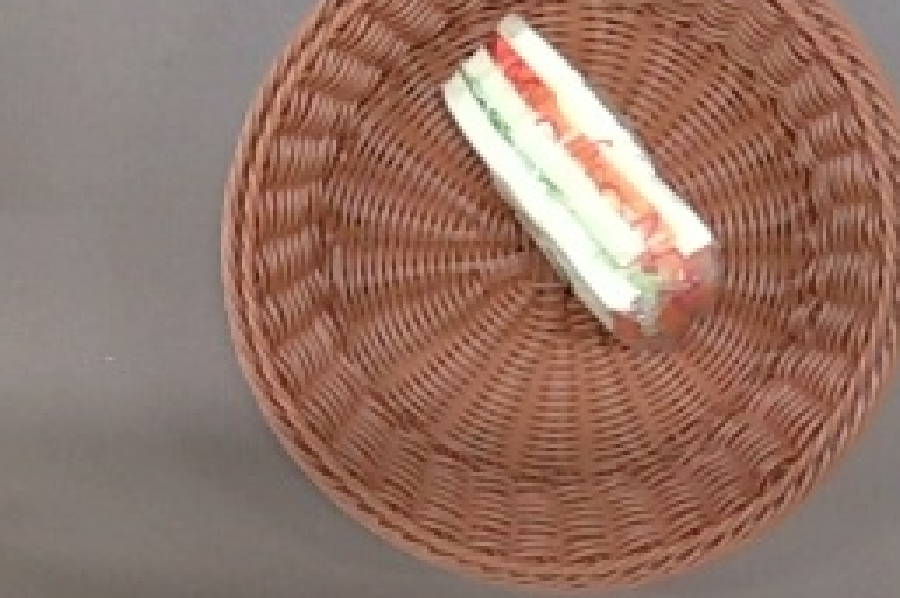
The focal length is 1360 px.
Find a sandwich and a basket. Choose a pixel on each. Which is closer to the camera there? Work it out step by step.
Sandwich: at (579, 183), depth ≈ 52.3 cm
Basket: at (376, 389), depth ≈ 62.9 cm
Compare the depths: 52.3 < 62.9
Closer to the camera: sandwich
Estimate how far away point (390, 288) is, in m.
0.620
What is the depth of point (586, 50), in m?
0.591
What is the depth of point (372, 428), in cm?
62.3
